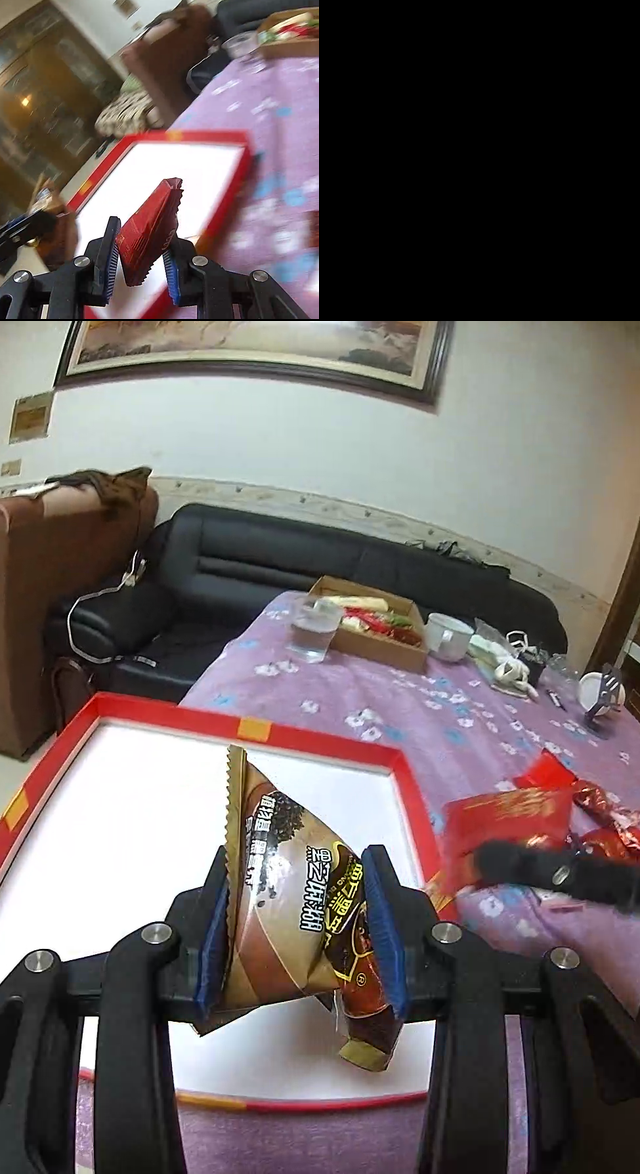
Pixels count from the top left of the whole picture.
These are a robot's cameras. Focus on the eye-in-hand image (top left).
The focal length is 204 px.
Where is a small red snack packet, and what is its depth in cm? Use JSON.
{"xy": [149, 230], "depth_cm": 8.6}
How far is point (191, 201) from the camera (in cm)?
22.4
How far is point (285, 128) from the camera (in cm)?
20.2
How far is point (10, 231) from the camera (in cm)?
14.7
